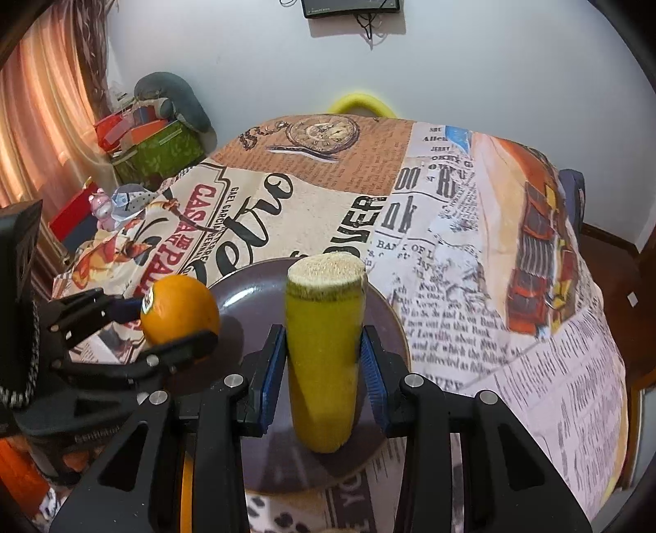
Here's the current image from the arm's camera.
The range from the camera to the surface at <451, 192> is 28 cm.
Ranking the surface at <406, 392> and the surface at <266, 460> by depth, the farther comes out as the surface at <266, 460>.
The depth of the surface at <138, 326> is 23 cm.
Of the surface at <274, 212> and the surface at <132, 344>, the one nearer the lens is the surface at <132, 344>.
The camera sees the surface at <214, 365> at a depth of 19 cm.
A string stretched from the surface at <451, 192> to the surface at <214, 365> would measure 32 cm.
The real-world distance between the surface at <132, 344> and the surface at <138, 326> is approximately 2 cm.
